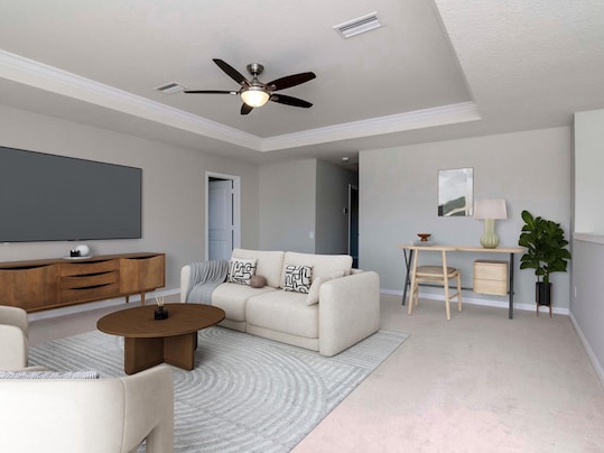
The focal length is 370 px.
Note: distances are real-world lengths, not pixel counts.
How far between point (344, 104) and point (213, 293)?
9.17 feet

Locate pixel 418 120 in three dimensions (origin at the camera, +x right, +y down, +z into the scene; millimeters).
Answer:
(1558, -1424, 4990)

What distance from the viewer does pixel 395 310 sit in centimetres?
499

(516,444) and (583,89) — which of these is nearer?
(516,444)

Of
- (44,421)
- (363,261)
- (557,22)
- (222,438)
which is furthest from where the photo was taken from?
(363,261)

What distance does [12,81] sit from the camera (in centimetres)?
332

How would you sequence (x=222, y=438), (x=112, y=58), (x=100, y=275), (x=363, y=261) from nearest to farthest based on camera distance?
(x=222, y=438) → (x=112, y=58) → (x=100, y=275) → (x=363, y=261)

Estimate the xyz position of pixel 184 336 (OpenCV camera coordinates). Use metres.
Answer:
(-0.93, 0.86, 2.84)

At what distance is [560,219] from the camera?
499 cm

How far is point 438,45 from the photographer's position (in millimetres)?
3136

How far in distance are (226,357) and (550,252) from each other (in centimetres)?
412

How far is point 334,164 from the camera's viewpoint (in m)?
7.81

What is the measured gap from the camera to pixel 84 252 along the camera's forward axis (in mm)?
4535

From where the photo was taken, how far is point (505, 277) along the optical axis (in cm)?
463

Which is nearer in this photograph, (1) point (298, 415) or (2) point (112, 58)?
(1) point (298, 415)

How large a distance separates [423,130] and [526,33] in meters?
2.59

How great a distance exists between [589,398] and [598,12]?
2.44 meters

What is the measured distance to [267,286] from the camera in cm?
426

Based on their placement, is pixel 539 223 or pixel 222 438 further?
pixel 539 223

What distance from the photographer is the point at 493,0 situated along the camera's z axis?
217 centimetres

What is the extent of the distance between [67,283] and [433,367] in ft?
12.8

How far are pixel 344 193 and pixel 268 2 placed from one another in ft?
19.7

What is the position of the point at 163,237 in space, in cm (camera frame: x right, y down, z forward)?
(-222, 17, 577)
